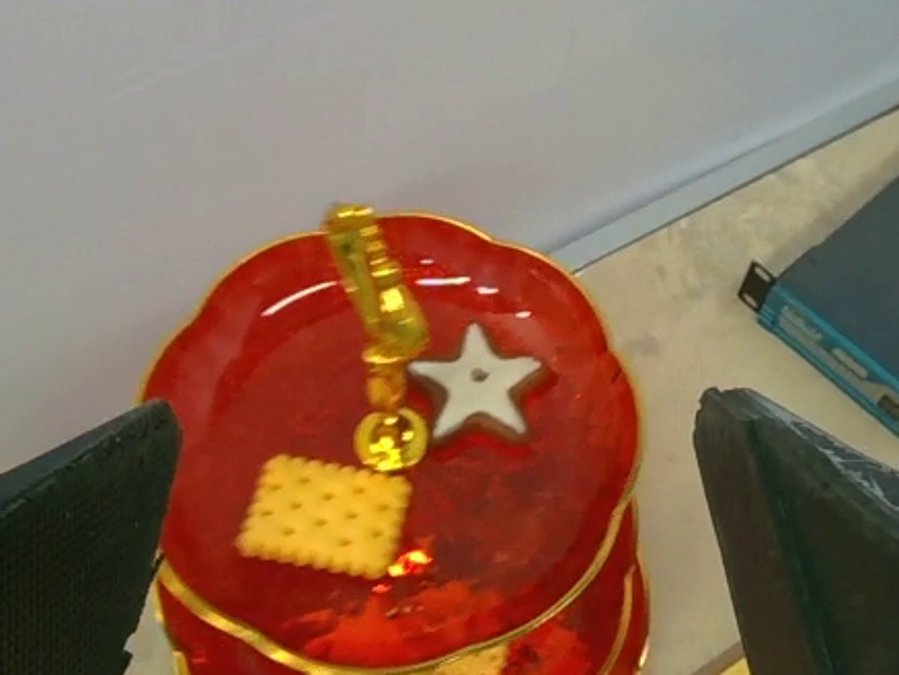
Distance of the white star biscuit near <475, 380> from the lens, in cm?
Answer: 29.9
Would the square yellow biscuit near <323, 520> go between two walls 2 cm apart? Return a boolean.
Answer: False
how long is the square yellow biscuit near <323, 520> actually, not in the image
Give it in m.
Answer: 0.047
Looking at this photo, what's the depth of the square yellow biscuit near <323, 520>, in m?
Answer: 0.269
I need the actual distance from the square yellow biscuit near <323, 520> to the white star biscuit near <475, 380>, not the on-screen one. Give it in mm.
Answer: 67
